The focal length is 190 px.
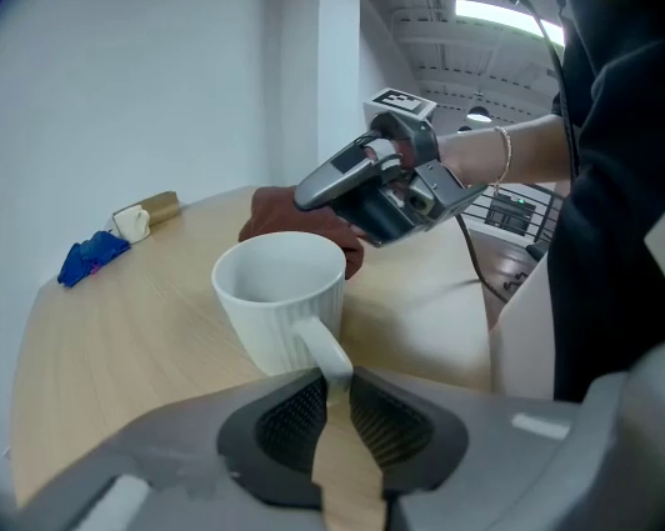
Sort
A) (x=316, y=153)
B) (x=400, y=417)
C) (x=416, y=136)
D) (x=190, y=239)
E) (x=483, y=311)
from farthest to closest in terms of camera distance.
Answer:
1. (x=316, y=153)
2. (x=190, y=239)
3. (x=483, y=311)
4. (x=416, y=136)
5. (x=400, y=417)

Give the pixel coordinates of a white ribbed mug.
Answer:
[280, 295]

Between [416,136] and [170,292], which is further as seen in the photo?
[170,292]

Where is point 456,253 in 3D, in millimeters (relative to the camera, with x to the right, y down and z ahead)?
(252, -26, 345)

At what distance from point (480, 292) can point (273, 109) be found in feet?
4.01

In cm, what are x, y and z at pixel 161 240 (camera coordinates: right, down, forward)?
(-44.3, -6.7, 38.9)

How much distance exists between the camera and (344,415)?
132 millimetres

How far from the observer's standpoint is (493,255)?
2.10 m

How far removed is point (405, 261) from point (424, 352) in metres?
0.17

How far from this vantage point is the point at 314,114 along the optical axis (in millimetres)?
845

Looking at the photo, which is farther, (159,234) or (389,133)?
(159,234)

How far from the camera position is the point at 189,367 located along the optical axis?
14.6 cm

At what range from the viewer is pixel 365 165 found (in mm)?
150

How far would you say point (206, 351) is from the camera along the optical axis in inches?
6.46

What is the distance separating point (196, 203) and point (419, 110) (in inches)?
33.34

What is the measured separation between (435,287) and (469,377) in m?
0.14

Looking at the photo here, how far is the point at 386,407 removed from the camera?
68 millimetres

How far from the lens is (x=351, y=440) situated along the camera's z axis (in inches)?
4.32
